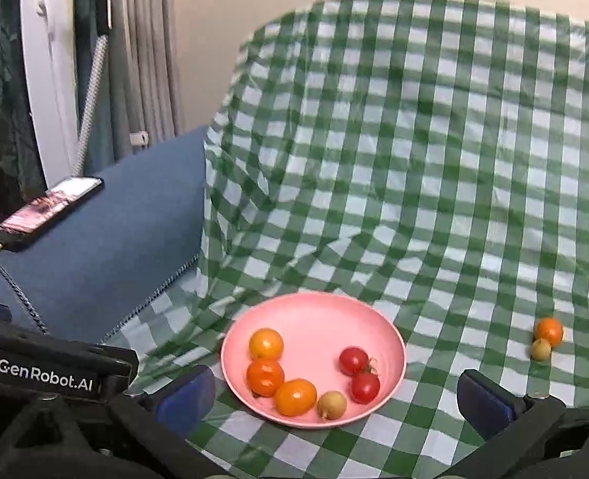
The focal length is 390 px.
the depth at pixel (150,329)?
Answer: 16.8 inches
Give me the range from the camera to pixel (162,463).
Answer: 2.4 inches
Is pixel (29,163) or is pixel (286,0) the farther one from the camera?
Answer: pixel (29,163)
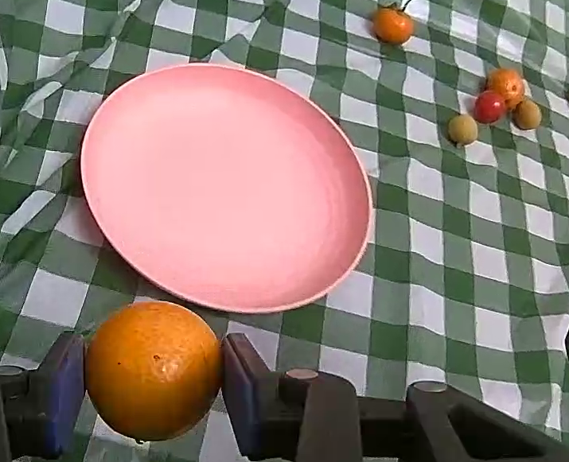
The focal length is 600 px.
the depth at pixel (290,78)?
Answer: 19.0 inches
Give me the range from the camera to pixel (171,420).
Answer: 4.8 inches
Is pixel (250,157) or is pixel (424,432) the farther one from the camera?
Answer: pixel (250,157)
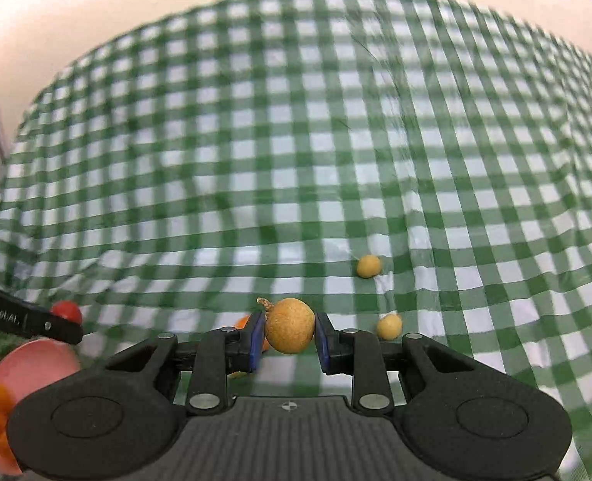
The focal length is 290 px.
the depth at pixel (83,242)?
Answer: 16.9 inches
Give me the range from the camera to pixel (308,78).
Answer: 17.0 inches
Is pixel (477,418) or is pixel (377,135) the farther one from the camera?
Answer: pixel (377,135)
